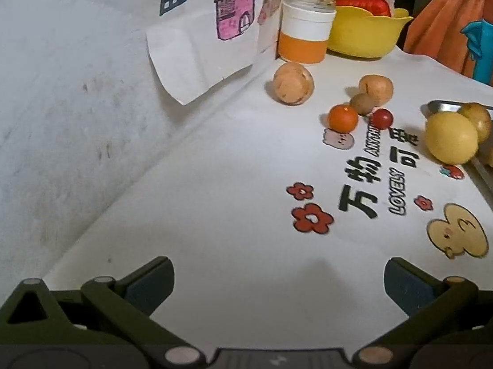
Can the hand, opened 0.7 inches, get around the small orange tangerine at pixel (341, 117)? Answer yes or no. no
